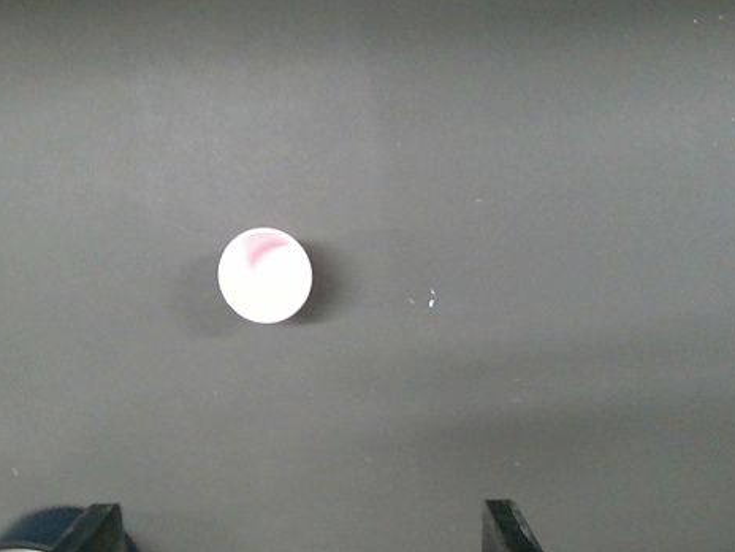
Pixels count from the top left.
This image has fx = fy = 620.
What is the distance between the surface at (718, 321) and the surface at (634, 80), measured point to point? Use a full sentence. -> Between the surface at (718, 321) and the surface at (634, 80), the distance is 24.3 centimetres.
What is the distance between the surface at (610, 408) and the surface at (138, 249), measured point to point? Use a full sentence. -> Between the surface at (610, 408) and the surface at (138, 249), the distance is 48.3 centimetres.
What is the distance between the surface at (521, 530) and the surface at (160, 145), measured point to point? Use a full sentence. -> Between the surface at (521, 530) and the surface at (160, 145), the distance is 51.9 centimetres.
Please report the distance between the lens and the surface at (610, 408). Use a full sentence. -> The z-distance from the camera to the surface at (610, 408) is 60.6 centimetres.
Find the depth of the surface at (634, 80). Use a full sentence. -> The estimated depth of the surface at (634, 80) from the camera is 57.4 centimetres.
